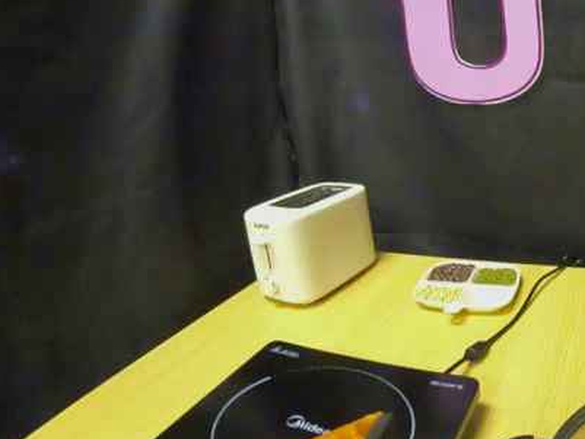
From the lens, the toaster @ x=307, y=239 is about 72.5 centimeters away.
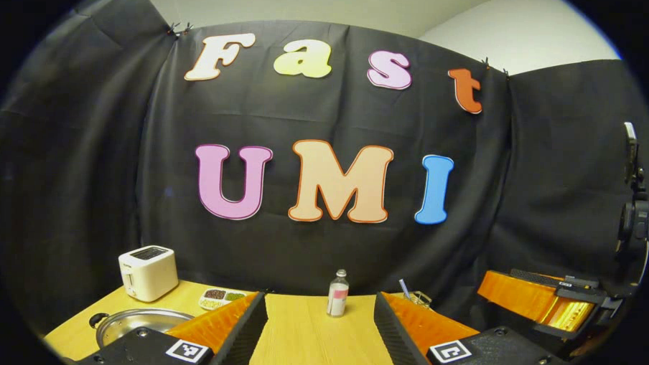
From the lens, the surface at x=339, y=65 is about 81.2 centimeters away.
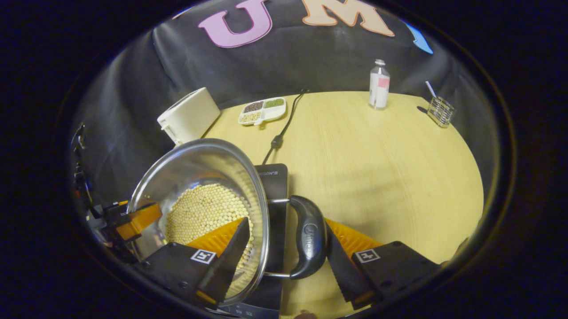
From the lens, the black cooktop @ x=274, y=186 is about 19.6 centimeters away.
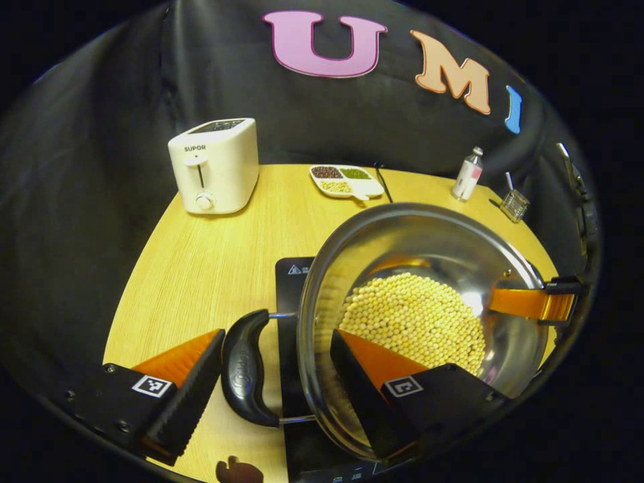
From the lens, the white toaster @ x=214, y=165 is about 27.3 centimeters away.
